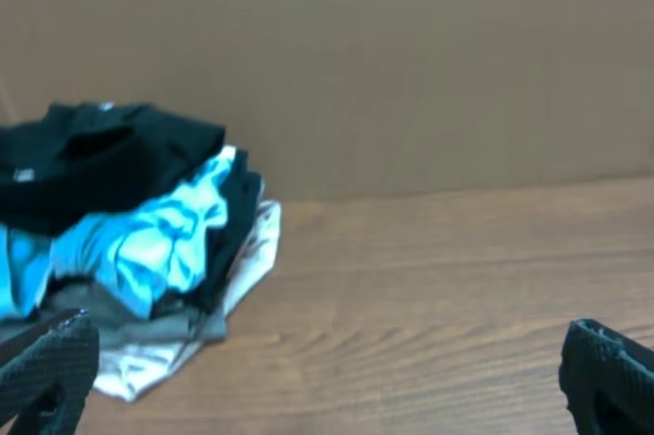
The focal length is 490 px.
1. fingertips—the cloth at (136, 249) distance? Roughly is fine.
about 32 centimetres
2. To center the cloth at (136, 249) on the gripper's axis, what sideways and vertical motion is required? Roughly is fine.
left: 15 centimetres; down: 15 centimetres
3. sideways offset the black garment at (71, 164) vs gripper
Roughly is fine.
left: 18 centimetres
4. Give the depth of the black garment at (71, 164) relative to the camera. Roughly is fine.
about 34 centimetres
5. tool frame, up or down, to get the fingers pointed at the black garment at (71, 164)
down
